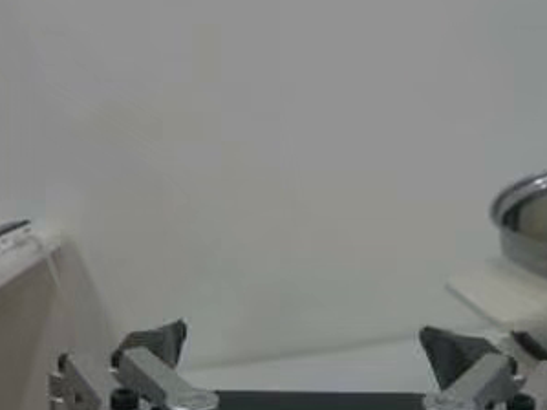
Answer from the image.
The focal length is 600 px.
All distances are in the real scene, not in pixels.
As the crow flies, the spot at (542,165) to the spot at (127,264) is 49.9 cm.
Seen from the camera, the spot at (482,160) lies at a depth of 66.9 cm.
The estimated depth of the spot at (103,205) from the camera is 72.9 cm.
The real-world distance between the spot at (540,88) and the spot at (482,160) is approximately 9.8 cm.
In this photo, of the spot at (504,213) and the spot at (127,264), the one closer to the camera is the spot at (504,213).
In this image, the depth of the spot at (542,165) is roughly 66.4 cm.
The distance from the spot at (103,205) to the spot at (295,196) is 23.3 cm.
